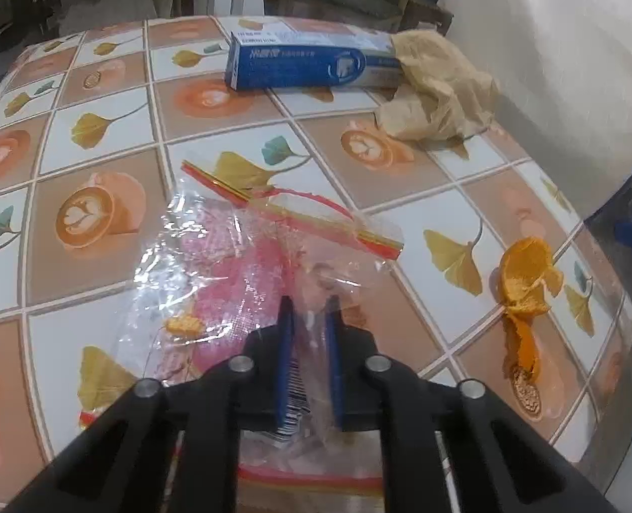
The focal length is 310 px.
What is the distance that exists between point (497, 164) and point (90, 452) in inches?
12.92

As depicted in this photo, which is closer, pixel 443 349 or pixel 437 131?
pixel 443 349

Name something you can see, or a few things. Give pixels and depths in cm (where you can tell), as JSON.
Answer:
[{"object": "clear plastic bag", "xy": [230, 261]}, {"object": "blue carton", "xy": [310, 63], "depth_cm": 23.2}, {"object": "peel", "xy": [523, 286], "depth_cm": 16.3}, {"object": "tabletop", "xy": [59, 151], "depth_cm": 16.1}, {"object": "crumpled beige paper bag", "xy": [446, 91], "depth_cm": 22.2}]

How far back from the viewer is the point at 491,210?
0.695 ft

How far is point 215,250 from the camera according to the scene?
0.145 metres

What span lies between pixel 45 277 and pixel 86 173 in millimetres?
77

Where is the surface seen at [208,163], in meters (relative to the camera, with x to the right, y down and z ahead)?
(-0.067, -0.057, 0.180)

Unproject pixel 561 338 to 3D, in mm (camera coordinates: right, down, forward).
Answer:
(170, 61, 162)

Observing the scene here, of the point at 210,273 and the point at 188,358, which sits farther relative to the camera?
the point at 210,273

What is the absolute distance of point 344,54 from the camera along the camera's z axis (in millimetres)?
233

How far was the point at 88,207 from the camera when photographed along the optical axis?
0.145 m

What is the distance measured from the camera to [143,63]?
0.240 m

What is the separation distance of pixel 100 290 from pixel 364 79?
0.924ft

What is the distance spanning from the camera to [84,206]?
0.145m

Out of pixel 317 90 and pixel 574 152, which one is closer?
pixel 317 90

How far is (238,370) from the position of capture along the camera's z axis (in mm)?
78

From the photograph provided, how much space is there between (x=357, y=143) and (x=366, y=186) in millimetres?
45

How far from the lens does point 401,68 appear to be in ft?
0.871
